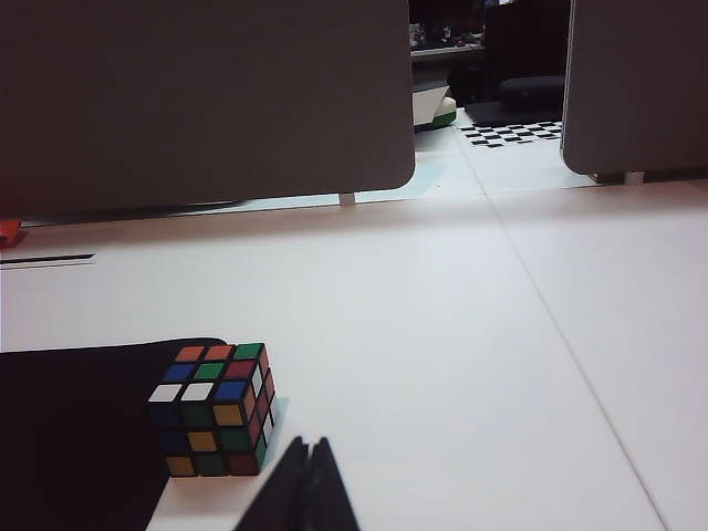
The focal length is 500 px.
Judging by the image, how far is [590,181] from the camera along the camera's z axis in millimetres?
740

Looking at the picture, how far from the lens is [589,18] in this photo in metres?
0.613

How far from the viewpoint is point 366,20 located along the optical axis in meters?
0.619

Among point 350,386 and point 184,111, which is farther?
point 184,111

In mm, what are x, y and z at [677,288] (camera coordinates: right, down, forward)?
(287, 22, 458)

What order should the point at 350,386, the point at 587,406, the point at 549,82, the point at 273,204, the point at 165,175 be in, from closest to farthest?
1. the point at 587,406
2. the point at 350,386
3. the point at 165,175
4. the point at 273,204
5. the point at 549,82

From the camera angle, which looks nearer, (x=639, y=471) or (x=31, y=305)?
(x=639, y=471)

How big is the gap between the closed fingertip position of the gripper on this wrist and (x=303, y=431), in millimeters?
255

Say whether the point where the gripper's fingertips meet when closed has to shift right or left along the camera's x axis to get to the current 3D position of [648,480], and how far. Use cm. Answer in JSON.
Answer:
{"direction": "right", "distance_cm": 16.9}

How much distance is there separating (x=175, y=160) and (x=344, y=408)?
50.5 cm

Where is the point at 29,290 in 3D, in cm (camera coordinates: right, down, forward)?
(-37.8, 3.0, 57.7)

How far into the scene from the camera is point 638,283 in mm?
470

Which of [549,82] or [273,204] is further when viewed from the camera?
[549,82]

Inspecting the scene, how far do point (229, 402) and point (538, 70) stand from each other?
272.8cm

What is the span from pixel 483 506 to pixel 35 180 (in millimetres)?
759

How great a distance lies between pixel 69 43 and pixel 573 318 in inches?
26.73

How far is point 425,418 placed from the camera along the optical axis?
33.8 centimetres

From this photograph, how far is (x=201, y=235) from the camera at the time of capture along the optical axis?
68.8cm

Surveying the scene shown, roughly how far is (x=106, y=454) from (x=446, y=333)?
0.265 m

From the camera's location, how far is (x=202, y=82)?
2.170 ft

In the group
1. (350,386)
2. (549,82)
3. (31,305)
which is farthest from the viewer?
(549,82)

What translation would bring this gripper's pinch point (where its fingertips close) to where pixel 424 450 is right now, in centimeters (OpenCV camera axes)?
(4.9, 7.9, 21.8)

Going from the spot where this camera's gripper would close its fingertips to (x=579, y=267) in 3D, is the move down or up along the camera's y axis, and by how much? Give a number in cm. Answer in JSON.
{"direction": "up", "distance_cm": 3.4}

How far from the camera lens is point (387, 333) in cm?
43.3

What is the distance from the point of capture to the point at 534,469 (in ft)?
0.964

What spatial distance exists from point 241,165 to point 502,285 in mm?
414

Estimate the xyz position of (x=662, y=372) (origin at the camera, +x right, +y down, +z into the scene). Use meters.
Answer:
(0.214, 0.077, 0.358)
